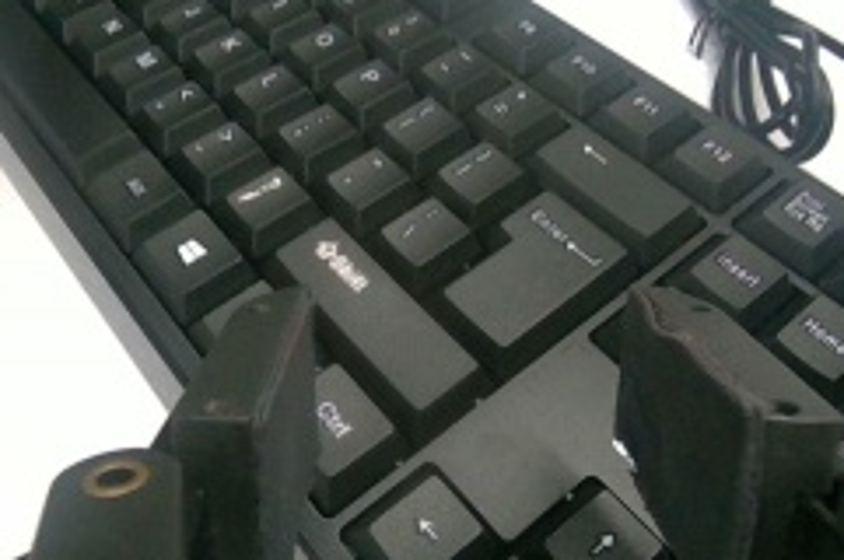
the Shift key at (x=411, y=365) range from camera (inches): 5
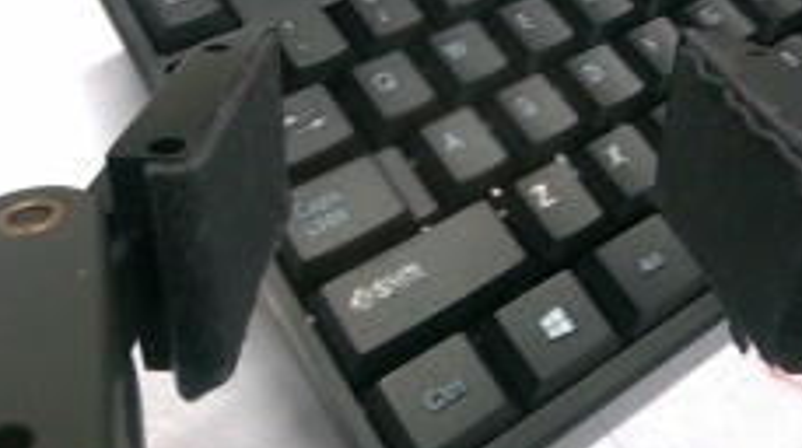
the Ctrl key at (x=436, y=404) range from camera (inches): 5
